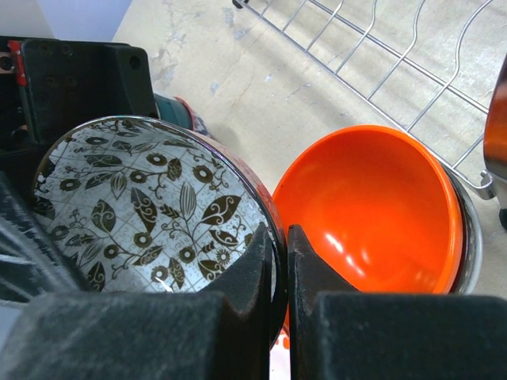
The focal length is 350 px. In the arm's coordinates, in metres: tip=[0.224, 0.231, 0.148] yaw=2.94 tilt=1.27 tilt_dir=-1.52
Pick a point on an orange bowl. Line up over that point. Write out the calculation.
Orange bowl: pixel (365, 190)
Spot straight below the gripper: (354, 248)
Error right in the picture ≈ 0.012 m
Error up in the picture ≈ 0.032 m
Picture right, in the arm's axes = (cos(yaw), sin(yaw)) = (cos(2.94), sin(2.94)) = (-0.980, 0.200)
Picture up, in the arm's axes = (-sin(yaw), cos(yaw)) = (-0.200, -0.980)
Move = error right × picture right + error up × picture up = 0.012 × (-0.980, 0.200) + 0.032 × (-0.200, -0.980) = (-0.018, -0.029) m
Goal = tip + move = (0.224, 0.231) + (-0.018, -0.029) = (0.206, 0.202) m
Distance to move = √((-0.018)² + (-0.029)²) = 0.034 m
Lined up already (within 0.02 m)? 0.034 ≥ 0.02, so no
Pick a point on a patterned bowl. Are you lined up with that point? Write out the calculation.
Patterned bowl: pixel (153, 205)
Spot straight below the gripper: (354, 248)
Error right in the picture ≈ -0.057 m
Error up in the picture ≈ 0.014 m
Picture right, in the arm's axes = (cos(yaw), sin(yaw)) = (cos(2.94), sin(2.94)) = (-0.980, 0.200)
Picture up, in the arm's axes = (-sin(yaw), cos(yaw)) = (-0.200, -0.980)
Move = error right × picture right + error up × picture up = -0.057 × (-0.980, 0.200) + 0.014 × (-0.200, -0.980) = (0.053, -0.025) m
Goal = tip + move = (0.224, 0.231) + (0.053, -0.025) = (0.277, 0.206) m
Distance to move = √(0.053² + (-0.025)²) = 0.059 m
Lined up (within 0.02 m)? 0.059 ≥ 0.02, so no
